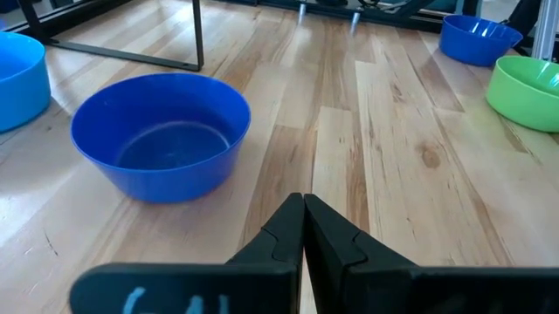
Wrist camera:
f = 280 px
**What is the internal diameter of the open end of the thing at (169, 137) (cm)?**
10.9

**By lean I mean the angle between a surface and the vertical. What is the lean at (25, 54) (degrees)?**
18

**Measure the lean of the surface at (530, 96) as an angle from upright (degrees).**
15

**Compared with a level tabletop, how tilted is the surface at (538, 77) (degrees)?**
66

